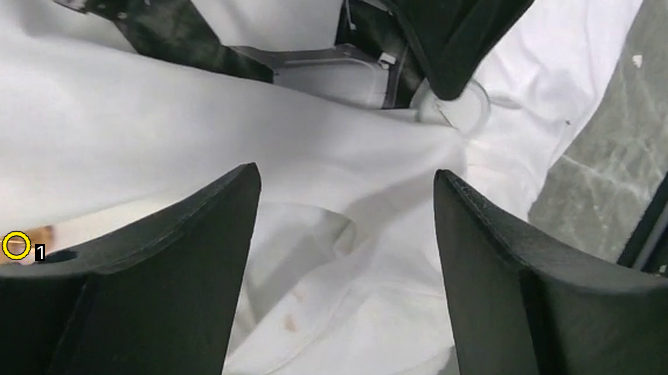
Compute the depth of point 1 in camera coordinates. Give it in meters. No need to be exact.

It's 0.21 metres away.

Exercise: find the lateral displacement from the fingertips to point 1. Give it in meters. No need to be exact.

It's 0.15 metres left.

